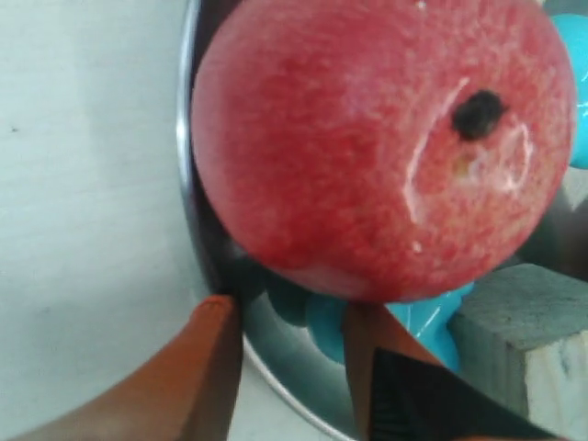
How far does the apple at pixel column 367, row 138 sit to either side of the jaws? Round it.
1cm right

